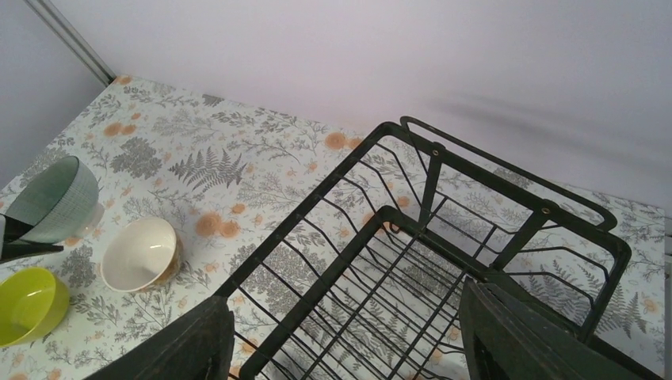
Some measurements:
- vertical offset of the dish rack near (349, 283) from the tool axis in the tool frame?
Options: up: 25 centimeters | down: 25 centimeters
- down: 25 centimeters
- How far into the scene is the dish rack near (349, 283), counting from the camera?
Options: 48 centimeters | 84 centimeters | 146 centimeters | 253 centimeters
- 48 centimeters
